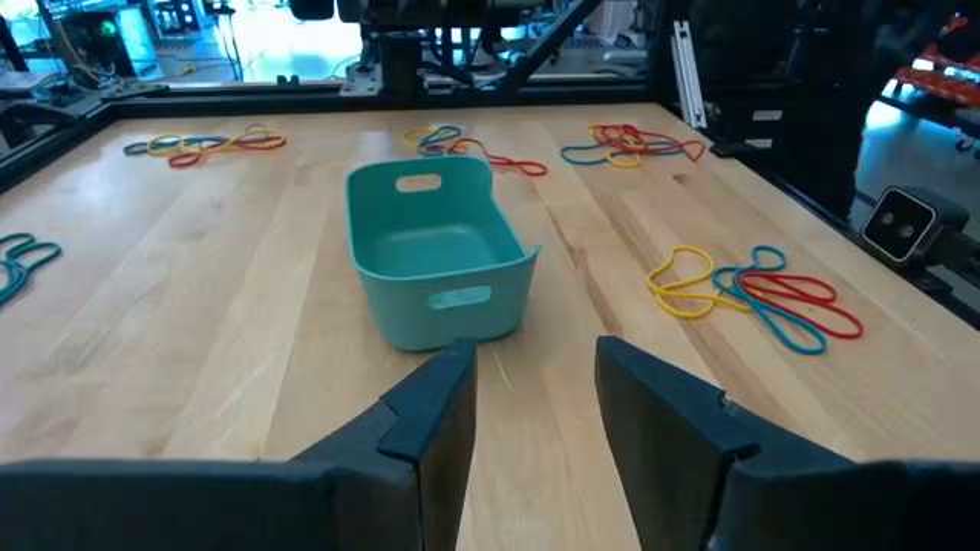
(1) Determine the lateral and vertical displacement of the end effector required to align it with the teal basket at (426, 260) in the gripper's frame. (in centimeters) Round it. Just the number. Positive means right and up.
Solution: [-6, -5]
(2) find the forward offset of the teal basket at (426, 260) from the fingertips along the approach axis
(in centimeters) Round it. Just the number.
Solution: 24
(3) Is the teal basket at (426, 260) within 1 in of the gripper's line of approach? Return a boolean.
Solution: false
